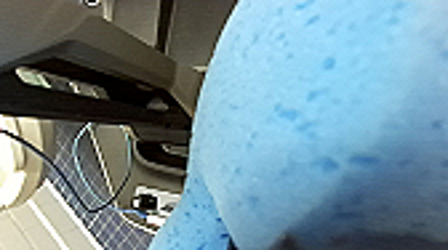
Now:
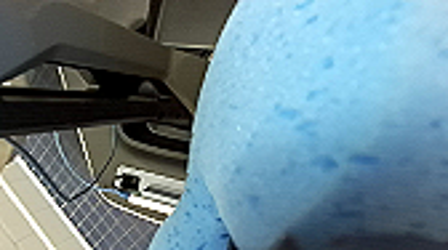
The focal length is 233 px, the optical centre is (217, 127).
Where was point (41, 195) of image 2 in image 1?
[68, 216]
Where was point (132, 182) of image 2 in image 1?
[149, 201]
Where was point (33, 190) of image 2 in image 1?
[61, 212]
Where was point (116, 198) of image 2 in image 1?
[135, 218]
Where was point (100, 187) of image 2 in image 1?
[119, 208]
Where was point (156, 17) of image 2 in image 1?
[164, 42]
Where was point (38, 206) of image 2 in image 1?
[66, 227]
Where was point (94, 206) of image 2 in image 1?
[118, 225]
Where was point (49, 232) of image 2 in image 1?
out of view
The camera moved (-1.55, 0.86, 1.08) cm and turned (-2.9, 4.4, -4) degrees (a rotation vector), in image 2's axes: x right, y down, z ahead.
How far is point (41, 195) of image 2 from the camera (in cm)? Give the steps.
Same point in image 1: (68, 216)
Lens distortion: small
Corrected for the turn = (68, 216) rotated by (2.9, -4.4, 4) degrees = (39, 196)
Parallax in x = 39 − 41 = -2 px, too small to triangulate
Depth ≈ 98.6 cm
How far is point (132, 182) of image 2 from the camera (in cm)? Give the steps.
Same point in image 1: (149, 201)
Lens distortion: small
Corrected for the turn = (149, 201) rotated by (2.9, -4.4, 4) degrees = (126, 184)
Parallax in x = 126 − 132 = -6 px, too small to triangulate
Depth ≈ 44.5 cm
